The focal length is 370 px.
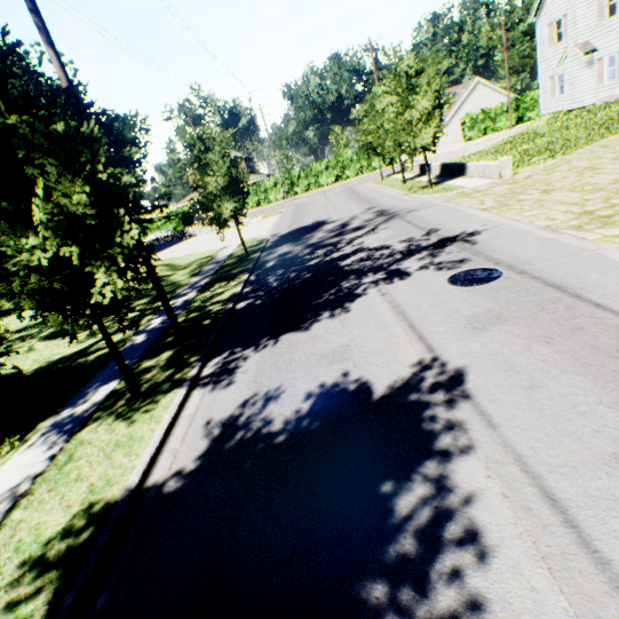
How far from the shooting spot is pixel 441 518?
3535 mm

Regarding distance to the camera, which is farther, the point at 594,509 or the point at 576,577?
the point at 594,509

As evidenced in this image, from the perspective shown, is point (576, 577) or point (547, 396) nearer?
point (576, 577)

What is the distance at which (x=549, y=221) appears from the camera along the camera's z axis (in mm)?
10565

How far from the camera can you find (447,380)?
541 centimetres

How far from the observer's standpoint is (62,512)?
15.7 ft

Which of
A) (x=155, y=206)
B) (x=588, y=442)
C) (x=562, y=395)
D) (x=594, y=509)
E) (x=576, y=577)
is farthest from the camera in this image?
(x=155, y=206)

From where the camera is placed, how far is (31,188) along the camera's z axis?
5.80 metres

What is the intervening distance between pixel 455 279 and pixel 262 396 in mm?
5281

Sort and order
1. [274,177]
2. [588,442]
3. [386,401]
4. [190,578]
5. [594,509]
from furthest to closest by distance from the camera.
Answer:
[274,177]
[386,401]
[588,442]
[190,578]
[594,509]

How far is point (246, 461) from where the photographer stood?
494 centimetres

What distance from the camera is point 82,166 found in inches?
202

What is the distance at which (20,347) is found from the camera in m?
12.7

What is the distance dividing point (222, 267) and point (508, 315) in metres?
14.0

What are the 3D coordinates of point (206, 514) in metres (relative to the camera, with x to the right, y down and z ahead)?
(-1.24, 2.45, 4.29)

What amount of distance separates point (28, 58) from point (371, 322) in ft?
297

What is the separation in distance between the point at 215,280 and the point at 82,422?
30.4 feet

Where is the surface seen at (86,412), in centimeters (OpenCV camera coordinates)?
(-470, 216, 740)

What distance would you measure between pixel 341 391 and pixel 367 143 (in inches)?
1267

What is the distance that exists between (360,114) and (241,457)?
113 ft

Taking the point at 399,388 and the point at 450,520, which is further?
the point at 399,388

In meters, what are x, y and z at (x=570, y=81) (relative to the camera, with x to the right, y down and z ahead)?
(18.33, -16.10, 27.18)

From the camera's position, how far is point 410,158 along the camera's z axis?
2101cm
